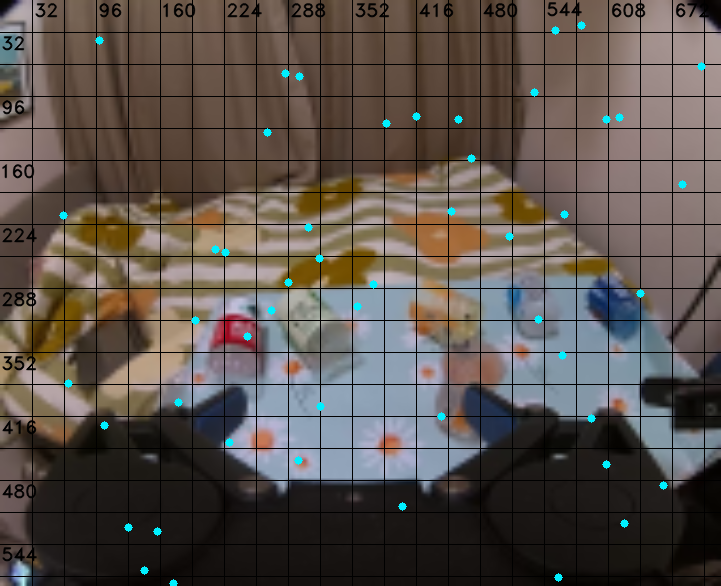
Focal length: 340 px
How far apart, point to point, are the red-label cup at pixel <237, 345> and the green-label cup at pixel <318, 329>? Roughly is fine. about 9 centimeters
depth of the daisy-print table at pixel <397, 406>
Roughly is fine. about 35 centimeters
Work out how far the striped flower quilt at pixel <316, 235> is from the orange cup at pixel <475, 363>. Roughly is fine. about 83 centimeters
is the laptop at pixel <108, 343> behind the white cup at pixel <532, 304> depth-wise yep
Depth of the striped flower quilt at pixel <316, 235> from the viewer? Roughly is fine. about 102 centimeters
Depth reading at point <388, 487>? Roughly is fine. about 6 centimeters
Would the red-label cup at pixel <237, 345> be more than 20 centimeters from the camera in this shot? yep
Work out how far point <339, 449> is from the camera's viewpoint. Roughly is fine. about 32 centimeters
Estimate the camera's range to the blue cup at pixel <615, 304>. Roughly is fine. about 37 centimeters
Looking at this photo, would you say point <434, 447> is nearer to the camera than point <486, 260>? yep
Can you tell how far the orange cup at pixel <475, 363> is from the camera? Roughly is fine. about 28 centimeters
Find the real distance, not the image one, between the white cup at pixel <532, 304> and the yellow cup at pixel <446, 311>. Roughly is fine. about 11 centimeters
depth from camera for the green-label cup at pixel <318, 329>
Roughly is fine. about 36 centimeters
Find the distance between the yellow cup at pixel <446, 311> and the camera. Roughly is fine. about 38 centimeters
